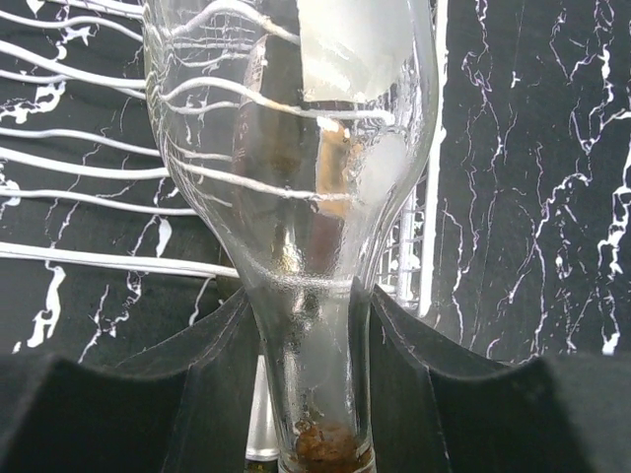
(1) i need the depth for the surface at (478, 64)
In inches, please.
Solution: The surface at (478, 64) is at a depth of 13.2 in.
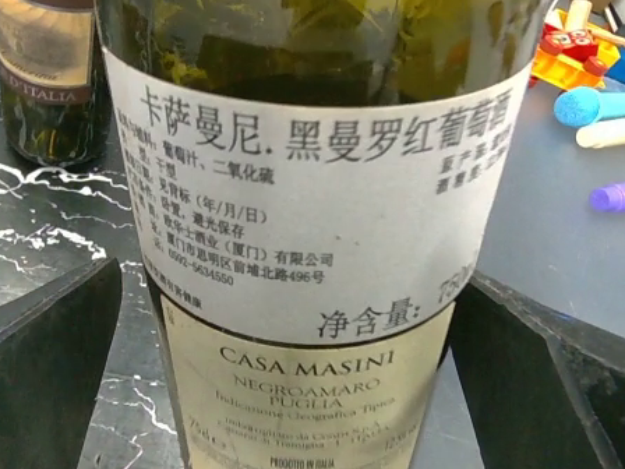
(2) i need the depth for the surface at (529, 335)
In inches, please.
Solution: The surface at (529, 335) is at a depth of 3.9 in.
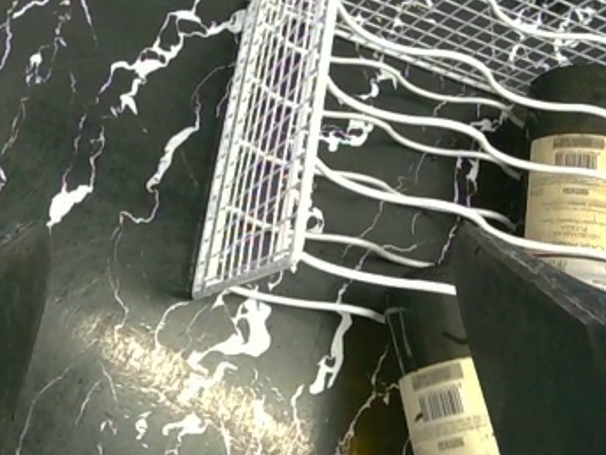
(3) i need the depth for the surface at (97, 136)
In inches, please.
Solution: The surface at (97, 136) is at a depth of 15.2 in.
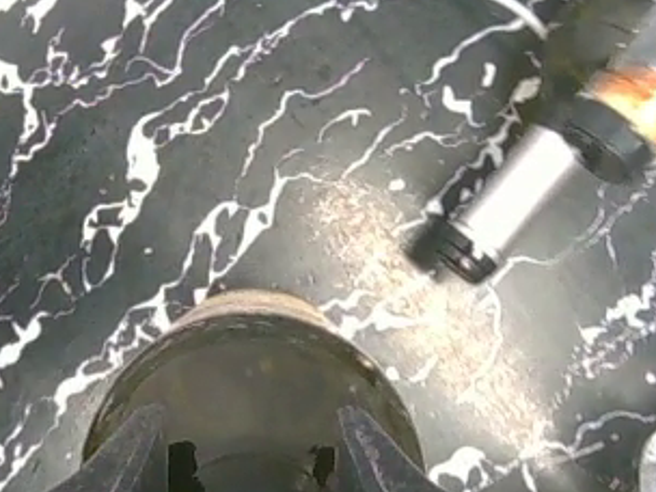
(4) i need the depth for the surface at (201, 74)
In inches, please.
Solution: The surface at (201, 74) is at a depth of 16.1 in.
